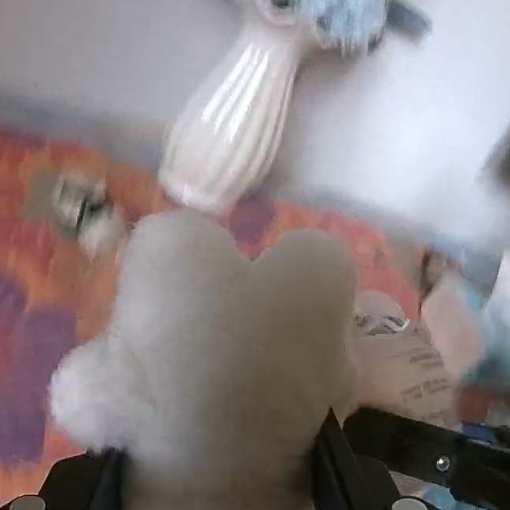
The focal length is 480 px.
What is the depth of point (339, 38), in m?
0.30
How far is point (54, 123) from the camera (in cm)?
37.6
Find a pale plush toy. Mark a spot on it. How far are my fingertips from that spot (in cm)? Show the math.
Where the fingertips would meet: at (214, 418), depth ≈ 13.1 cm
Pale plush toy: at (218, 368), depth ≈ 9.5 cm
Ahead = object depth − fingertip depth = 9.5 − 13.1 = -3.6 cm
Right of the fingertips ≈ 0.1 cm
Down from the fingertips ≈ -2.0 cm
Straight-line distance = √(ahead² + right² + down²) = √((-3.6)² + 0.1² + (-2.0)²) = 4.1 cm
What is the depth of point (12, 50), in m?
0.36
